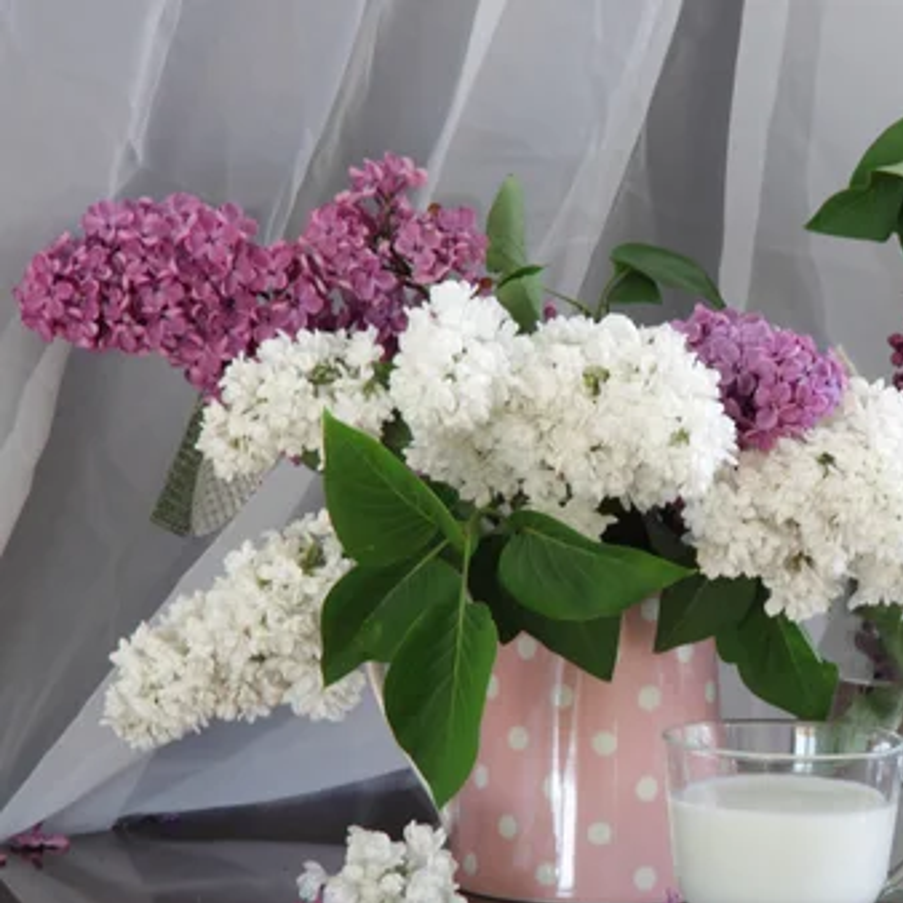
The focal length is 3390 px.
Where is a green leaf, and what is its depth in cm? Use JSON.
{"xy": [442, 693], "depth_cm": 137.0}
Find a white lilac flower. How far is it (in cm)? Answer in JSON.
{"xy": [557, 410], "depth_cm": 137.7}
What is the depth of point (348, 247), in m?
1.453
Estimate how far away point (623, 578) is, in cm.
137.3
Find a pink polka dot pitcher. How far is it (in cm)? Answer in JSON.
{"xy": [578, 773], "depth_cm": 150.0}
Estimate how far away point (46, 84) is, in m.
1.534
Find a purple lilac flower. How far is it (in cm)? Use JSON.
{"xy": [244, 279], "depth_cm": 145.8}
